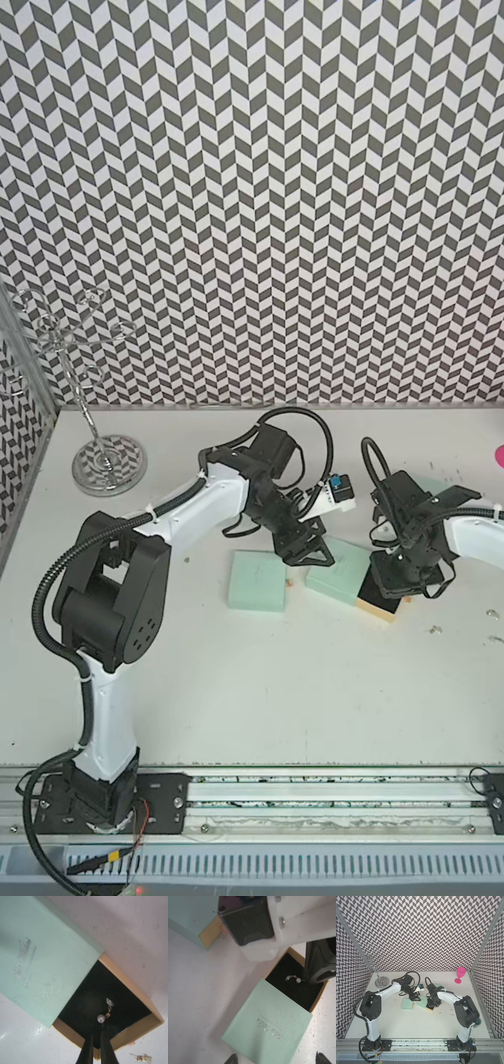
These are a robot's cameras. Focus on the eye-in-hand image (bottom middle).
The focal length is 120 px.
What's the z-distance of the drawer-style jewelry box at x=268, y=1032 from the camera? -> It's 14.5 centimetres away.
What's farther from the viewpoint: pixel x=277, y=935 or pixel x=212, y=1011? -> Pixel x=212, y=1011, I'd say.
Between pixel x=307, y=903 and pixel x=243, y=1005, what's closest to the camera? -> pixel x=307, y=903
Pixel x=248, y=1009 or pixel x=182, y=950, farther from camera? -> pixel x=182, y=950
In this picture, how far from the camera is pixel x=228, y=902? -> About 7.4 centimetres.
If I drew a straight line from pixel x=307, y=903 to the drawer-style jewelry box at x=268, y=1032, how long would it be? -> I'd say 13.2 centimetres.
What is the Euclidean distance between pixel x=182, y=950 and pixel x=228, y=902? -> About 16.3 centimetres, straight-line.
What's the 3D distance pixel x=212, y=1011 to pixel x=277, y=935? -> Around 14.8 centimetres, point to point.
